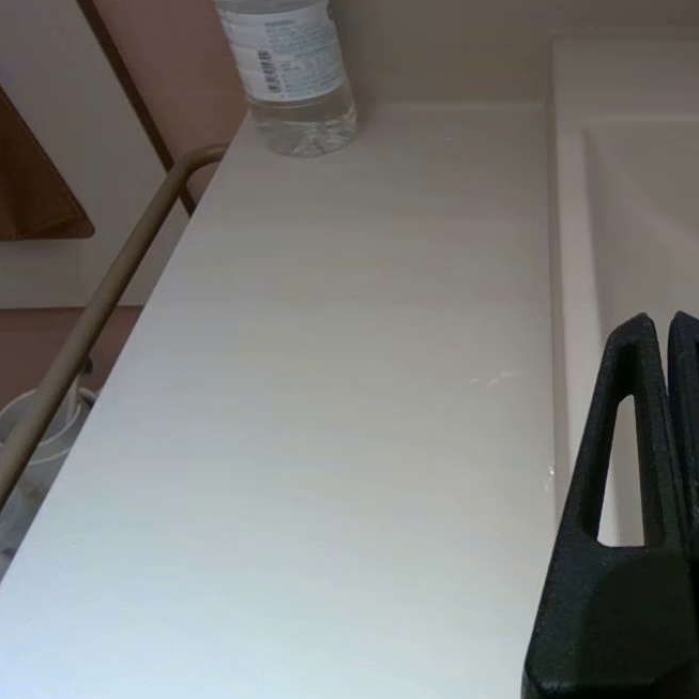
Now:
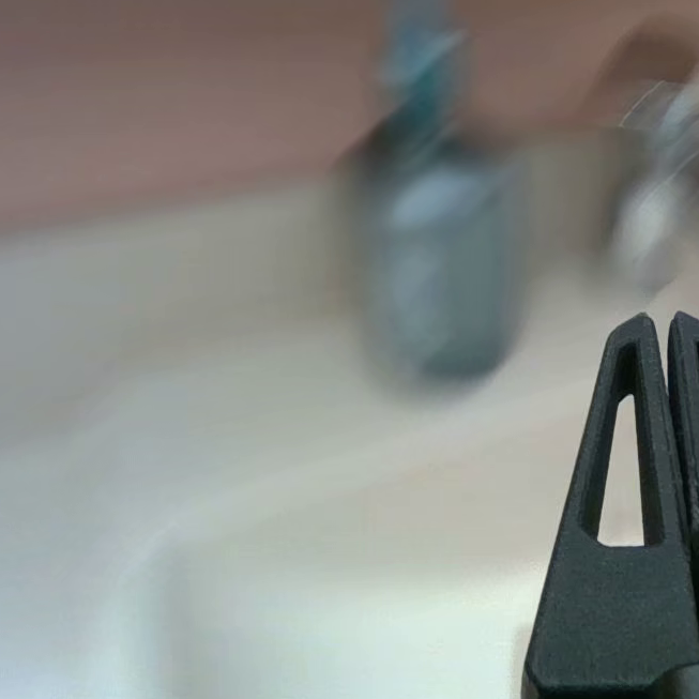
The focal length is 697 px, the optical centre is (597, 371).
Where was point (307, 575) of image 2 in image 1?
[665, 207]
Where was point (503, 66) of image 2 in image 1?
out of view
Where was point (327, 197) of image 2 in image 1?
out of view
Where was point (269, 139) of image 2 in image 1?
out of view
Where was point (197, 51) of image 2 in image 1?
out of view
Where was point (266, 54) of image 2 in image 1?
out of view
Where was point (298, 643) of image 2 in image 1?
[644, 255]
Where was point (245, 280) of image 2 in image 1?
out of view
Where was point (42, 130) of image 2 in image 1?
out of view
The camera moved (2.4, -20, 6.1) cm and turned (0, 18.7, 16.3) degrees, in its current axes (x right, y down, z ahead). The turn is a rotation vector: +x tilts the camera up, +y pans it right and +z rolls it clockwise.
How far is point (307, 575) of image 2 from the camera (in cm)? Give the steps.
In image 1: (665, 207)
Lens distortion: small
Corrected for the turn = (665, 207) rotated by (0, -18.7, -16.3) degrees = (386, 222)
Parallax in y = 222 - 575 = -353 px
Pixels from centre = 222 - 371 = -149 px
Depth = (focal length × move down - pixels from centre × move ahead) / parallax = (697 × (-20) - (-149) × 6.1) / (-353) = (-13940 - (-908.9)) / (-353) = -13031.1 / (-353) = 36.9 cm
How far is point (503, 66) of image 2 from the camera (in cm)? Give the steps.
In image 1: out of view, so can't triangulate
Estimated depth ≈ 36.7 cm
